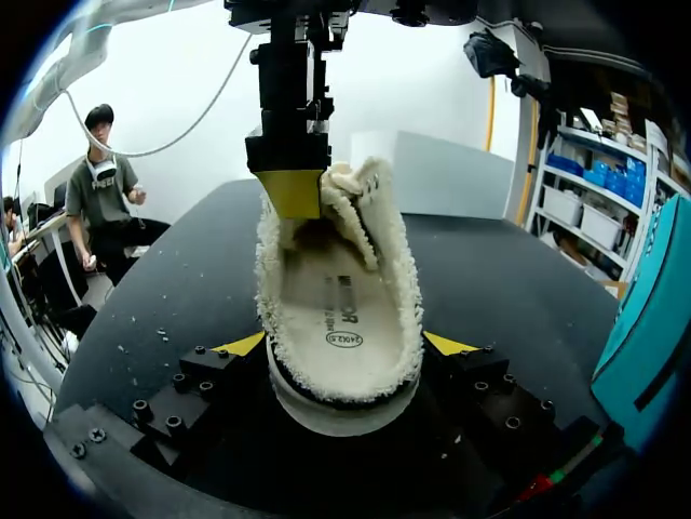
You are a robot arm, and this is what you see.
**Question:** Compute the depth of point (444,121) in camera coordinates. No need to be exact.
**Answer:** It's about 1.42 m away.

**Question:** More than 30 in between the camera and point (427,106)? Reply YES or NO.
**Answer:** YES

